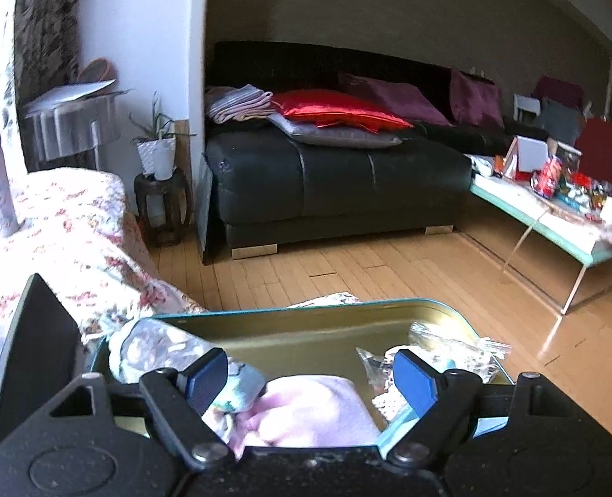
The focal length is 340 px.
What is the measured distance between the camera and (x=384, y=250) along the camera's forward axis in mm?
1189

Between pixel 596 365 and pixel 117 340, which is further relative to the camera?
pixel 596 365

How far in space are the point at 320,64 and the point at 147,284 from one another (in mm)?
2201

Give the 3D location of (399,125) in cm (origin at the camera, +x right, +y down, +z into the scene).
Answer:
(29.3, -39.2, 101.1)

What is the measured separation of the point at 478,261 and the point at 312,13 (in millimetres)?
1990

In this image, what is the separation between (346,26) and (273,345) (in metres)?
2.541

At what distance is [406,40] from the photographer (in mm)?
2288

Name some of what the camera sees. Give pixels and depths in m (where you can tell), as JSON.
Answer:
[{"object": "patterned soft roll", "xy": [158, 349], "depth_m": 0.185}, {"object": "pink soft cloth", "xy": [309, 413], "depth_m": 0.162}, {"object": "cluttered glass table", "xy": [580, 216]}, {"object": "black sofa", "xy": [332, 184], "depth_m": 1.029}, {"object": "black panel", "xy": [34, 349], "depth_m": 0.163}, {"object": "teal-rimmed tin", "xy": [305, 324], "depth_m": 0.272}]

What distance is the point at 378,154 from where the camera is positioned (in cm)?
106.5

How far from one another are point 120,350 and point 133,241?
13.46 inches

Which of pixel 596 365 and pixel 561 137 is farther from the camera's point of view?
pixel 561 137

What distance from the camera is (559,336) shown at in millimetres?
799

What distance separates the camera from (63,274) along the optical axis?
0.302 metres

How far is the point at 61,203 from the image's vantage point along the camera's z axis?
1.583ft

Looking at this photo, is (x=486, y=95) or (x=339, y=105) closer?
(x=339, y=105)

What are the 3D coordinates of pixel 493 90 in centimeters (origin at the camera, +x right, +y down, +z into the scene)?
(168.7, -146.7, 254.6)

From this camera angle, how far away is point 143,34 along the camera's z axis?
3.014 feet

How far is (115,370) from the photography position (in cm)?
18.0
